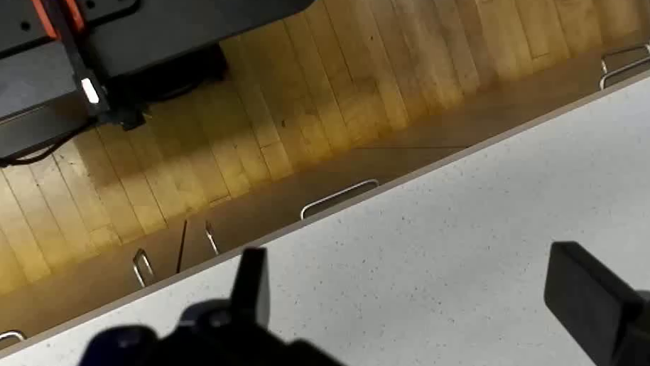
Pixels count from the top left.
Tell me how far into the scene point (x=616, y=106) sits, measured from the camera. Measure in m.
0.567 m
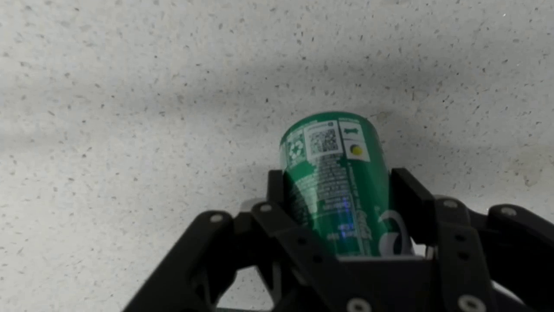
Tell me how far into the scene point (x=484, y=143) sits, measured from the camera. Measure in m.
0.239 m
